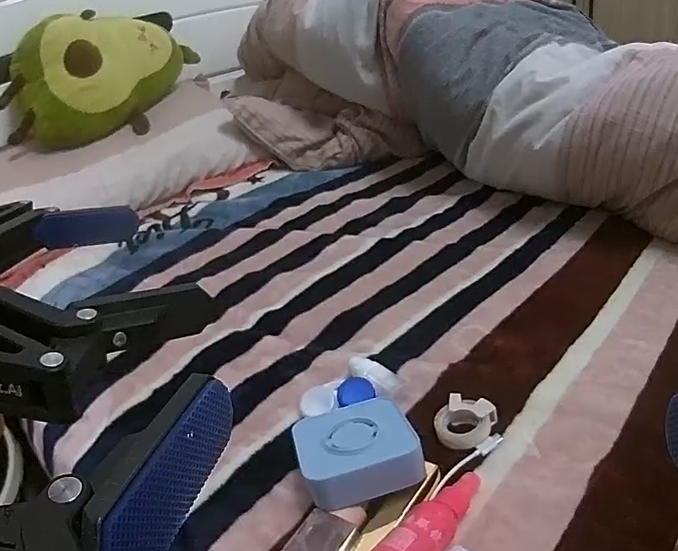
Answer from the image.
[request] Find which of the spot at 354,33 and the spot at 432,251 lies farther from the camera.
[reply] The more distant is the spot at 354,33.
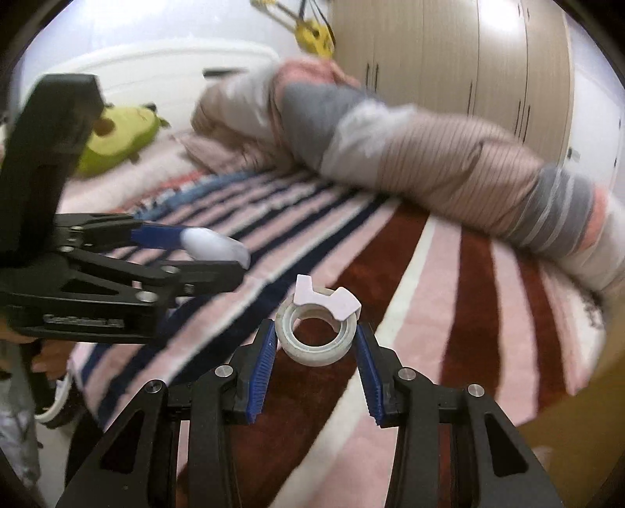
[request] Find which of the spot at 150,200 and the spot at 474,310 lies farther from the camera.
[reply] The more distant is the spot at 150,200.
